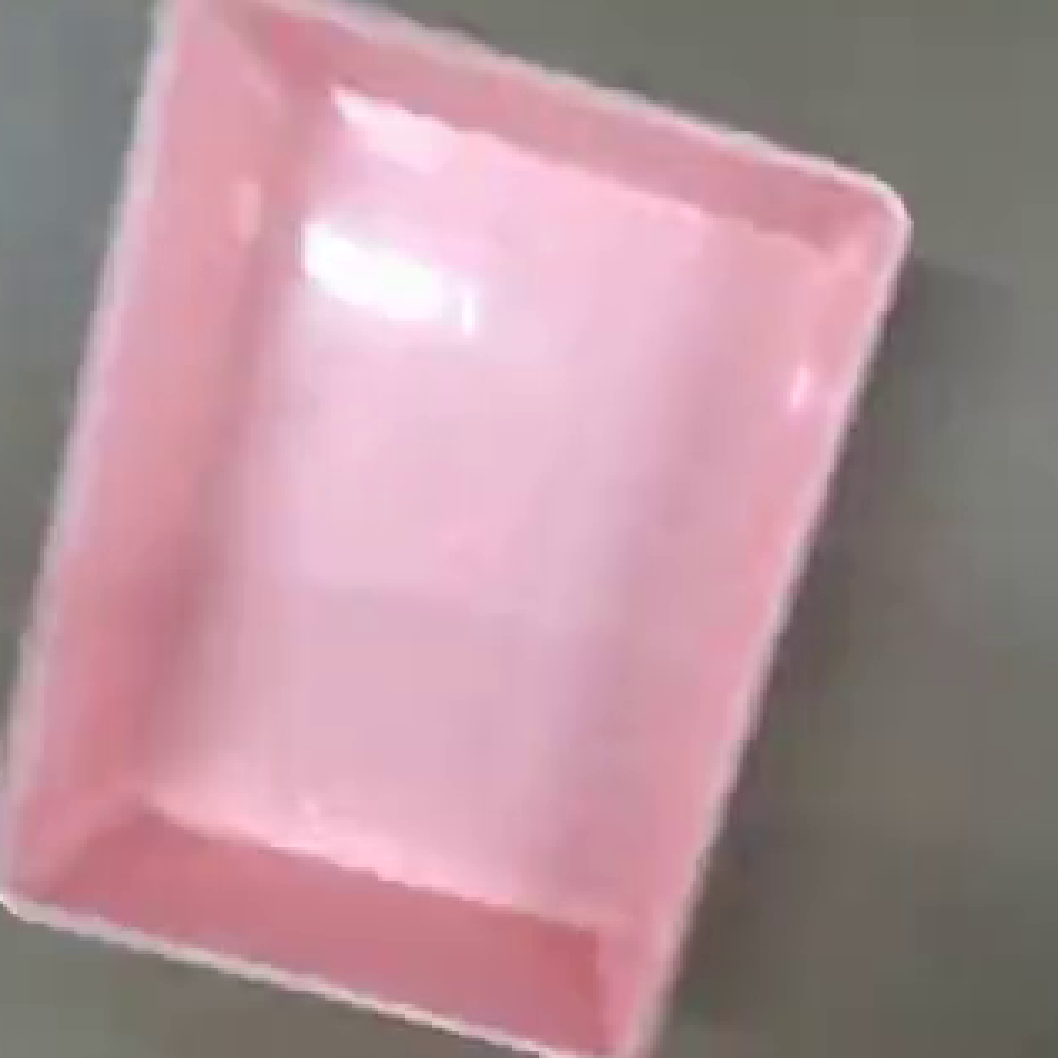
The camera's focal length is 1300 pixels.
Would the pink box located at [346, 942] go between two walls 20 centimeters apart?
no
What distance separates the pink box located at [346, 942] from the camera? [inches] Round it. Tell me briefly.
The pink box located at [346, 942] sits 19 inches from the camera.
